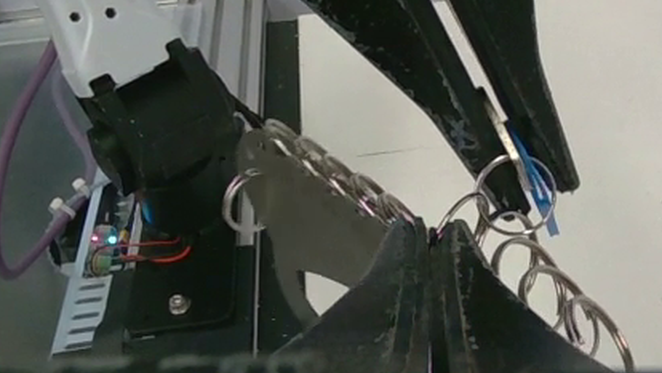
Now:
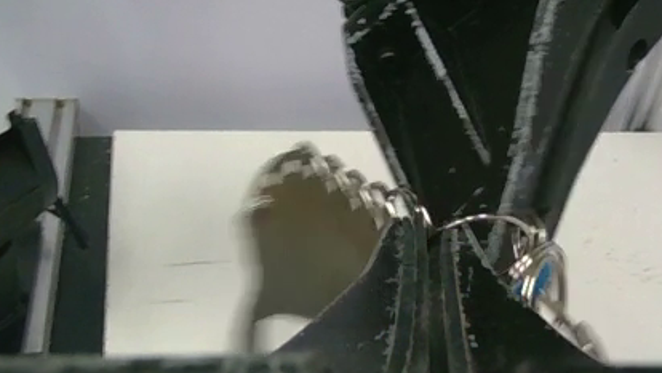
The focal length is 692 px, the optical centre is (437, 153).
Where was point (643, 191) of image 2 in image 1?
out of view
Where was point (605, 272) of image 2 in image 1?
out of view
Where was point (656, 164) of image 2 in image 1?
out of view
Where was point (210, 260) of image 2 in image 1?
[394, 148]
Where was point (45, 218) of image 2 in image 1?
[246, 112]
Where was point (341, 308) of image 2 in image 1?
on the gripper
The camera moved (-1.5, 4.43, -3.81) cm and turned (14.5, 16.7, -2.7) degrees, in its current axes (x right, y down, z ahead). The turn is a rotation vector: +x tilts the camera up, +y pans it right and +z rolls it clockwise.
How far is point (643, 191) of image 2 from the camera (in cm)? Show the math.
Same point in image 1: out of view, so can't triangulate
Depth ≈ 81.1 cm
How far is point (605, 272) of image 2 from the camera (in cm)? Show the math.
Same point in image 1: out of view, so can't triangulate
Depth ≈ 65.7 cm
